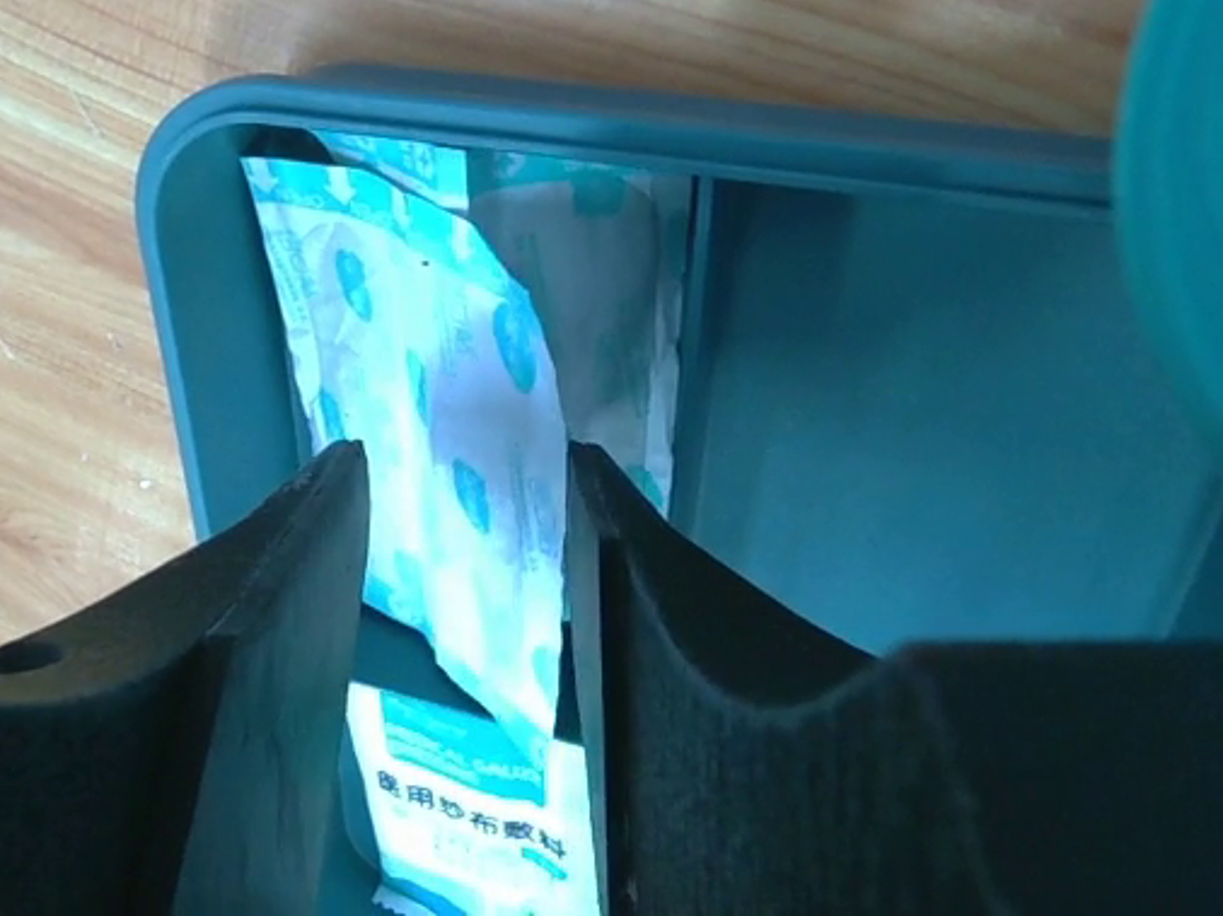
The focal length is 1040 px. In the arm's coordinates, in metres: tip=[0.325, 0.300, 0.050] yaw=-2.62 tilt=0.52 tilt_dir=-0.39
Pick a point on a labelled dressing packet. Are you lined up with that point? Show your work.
Labelled dressing packet: pixel (426, 378)
Where the gripper would land: (471, 455)
Gap right in the image ~ -0.007 m
Gap up in the image ~ 0.011 m
Image right, in the arm's axes = (cos(yaw), sin(yaw)) = (cos(-2.62), sin(-2.62)) = (-0.867, -0.498)
Image up, in the arm's axes = (-sin(yaw), cos(yaw)) = (0.498, -0.867)
Move = gap right * image right + gap up * image up = -0.007 * (-0.867, -0.498) + 0.011 * (0.498, -0.867) = (0.012, -0.006) m
Goal = tip + move = (0.325, 0.300) + (0.012, -0.006) = (0.337, 0.294) m
Distance to move = sqrt(0.012**2 + (-0.006)**2) = 0.013 m
Lined up (within 0.02 m)? 0.013 < 0.02, so yes
